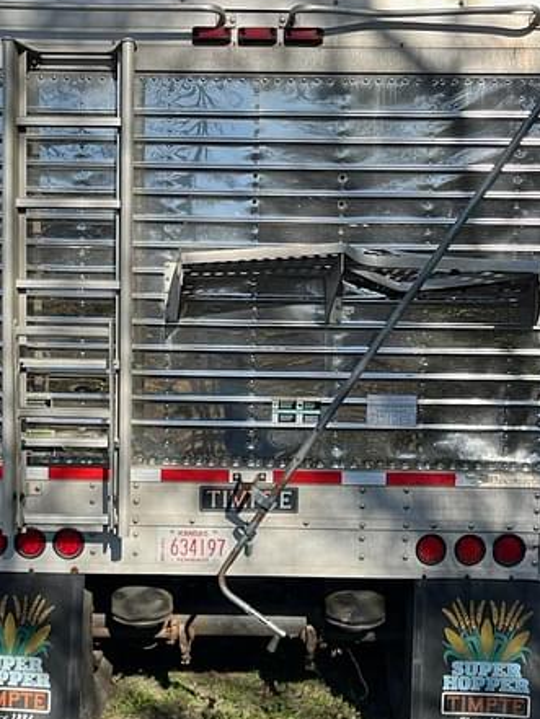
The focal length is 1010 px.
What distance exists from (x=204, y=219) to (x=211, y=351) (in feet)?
1.71

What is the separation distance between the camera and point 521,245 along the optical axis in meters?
4.11

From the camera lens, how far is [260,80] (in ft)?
13.5

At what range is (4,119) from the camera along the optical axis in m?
3.99

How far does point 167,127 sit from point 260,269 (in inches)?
26.9

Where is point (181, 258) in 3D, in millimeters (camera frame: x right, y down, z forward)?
(-337, -381, 3913)

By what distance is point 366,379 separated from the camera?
410 centimetres

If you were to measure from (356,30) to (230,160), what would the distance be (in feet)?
2.29

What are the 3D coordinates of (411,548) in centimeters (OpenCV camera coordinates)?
(58, 78, 413)

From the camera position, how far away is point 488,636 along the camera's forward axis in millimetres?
4206

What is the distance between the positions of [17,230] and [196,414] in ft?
3.28

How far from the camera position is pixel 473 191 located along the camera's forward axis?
4.09 meters

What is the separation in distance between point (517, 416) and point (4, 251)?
2135 millimetres

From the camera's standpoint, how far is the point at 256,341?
4.09 meters

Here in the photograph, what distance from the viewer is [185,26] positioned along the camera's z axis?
13.5 ft

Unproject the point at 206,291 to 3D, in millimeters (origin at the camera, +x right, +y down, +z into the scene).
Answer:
(-253, -267, 4056)

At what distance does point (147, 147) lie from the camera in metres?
4.07

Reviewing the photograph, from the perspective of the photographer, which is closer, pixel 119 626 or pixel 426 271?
pixel 426 271

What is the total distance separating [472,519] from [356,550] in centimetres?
49
